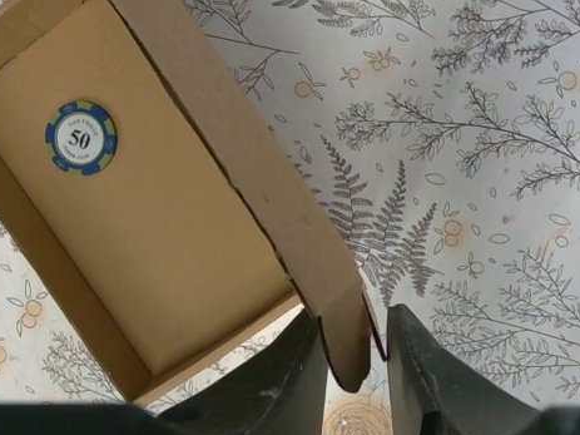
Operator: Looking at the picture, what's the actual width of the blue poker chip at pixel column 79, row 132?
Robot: 41 mm
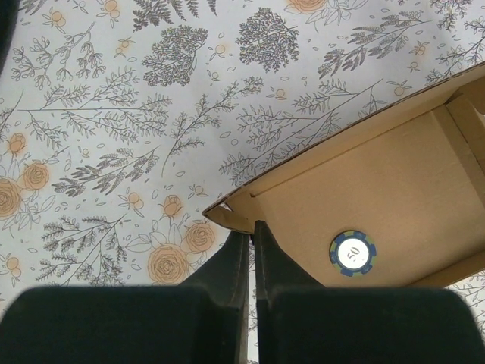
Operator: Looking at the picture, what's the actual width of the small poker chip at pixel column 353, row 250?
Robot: 40 mm
